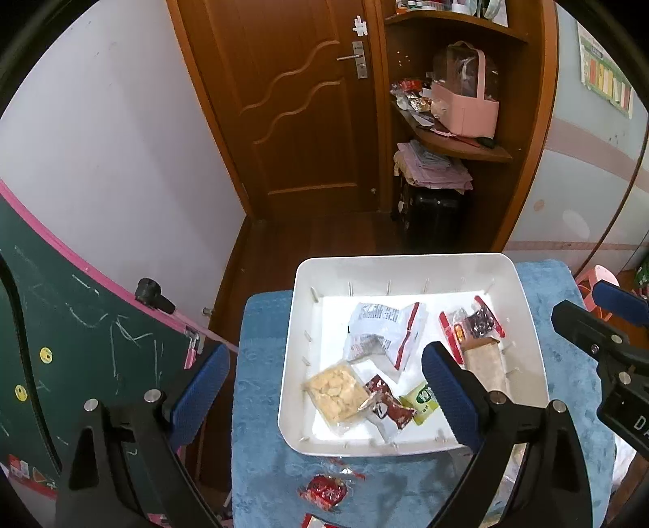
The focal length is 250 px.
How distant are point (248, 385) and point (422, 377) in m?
0.247

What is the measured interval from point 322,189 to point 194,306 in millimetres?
942

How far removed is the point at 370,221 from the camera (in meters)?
1.453

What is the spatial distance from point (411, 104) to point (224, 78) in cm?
87.0

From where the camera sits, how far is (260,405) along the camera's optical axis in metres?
0.312

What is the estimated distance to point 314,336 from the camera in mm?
361

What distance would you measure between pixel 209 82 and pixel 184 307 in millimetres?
1082

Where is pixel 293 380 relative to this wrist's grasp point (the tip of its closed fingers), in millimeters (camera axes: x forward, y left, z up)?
(145, 34, -89)

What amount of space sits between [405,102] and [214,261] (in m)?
1.150

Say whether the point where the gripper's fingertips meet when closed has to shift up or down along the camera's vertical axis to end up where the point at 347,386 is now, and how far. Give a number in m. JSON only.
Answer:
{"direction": "down", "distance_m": 0.103}

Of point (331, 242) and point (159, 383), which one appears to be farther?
point (331, 242)

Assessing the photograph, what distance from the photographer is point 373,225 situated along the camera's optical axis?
1434 mm

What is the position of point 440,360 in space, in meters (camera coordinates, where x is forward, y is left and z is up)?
(0.091, -0.049, -0.035)

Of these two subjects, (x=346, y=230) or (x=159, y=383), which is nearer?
(x=159, y=383)

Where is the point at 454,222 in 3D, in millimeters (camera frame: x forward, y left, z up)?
(993, -592, 237)

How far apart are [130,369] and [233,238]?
3.605 ft

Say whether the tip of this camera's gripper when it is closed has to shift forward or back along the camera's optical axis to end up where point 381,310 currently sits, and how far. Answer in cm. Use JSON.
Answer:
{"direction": "forward", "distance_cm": 18.1}

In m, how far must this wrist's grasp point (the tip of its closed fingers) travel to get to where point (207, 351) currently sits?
0.060

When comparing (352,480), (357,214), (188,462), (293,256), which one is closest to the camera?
(352,480)

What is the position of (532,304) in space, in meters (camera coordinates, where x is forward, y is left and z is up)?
(0.321, -0.368, -0.050)

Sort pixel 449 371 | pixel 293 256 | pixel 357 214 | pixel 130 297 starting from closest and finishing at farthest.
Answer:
1. pixel 449 371
2. pixel 130 297
3. pixel 293 256
4. pixel 357 214

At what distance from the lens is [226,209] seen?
4.263 ft

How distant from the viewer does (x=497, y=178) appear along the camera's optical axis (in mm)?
659

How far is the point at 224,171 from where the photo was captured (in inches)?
49.40

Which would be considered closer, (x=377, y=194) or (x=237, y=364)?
(x=237, y=364)

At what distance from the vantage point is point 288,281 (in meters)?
1.282

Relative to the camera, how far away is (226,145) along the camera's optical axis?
116.3cm
